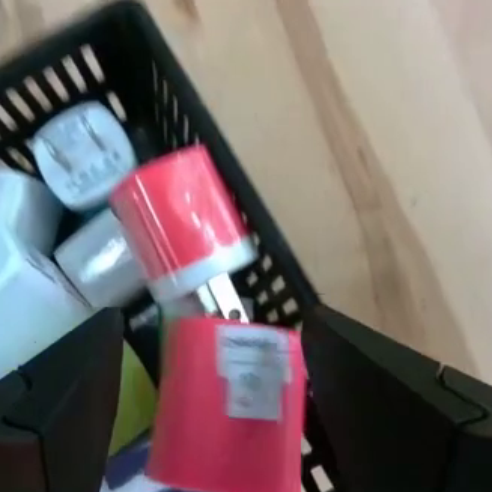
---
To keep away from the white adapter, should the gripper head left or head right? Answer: right
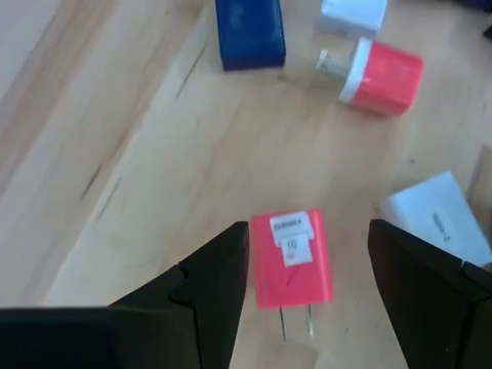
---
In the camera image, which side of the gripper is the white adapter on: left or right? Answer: right
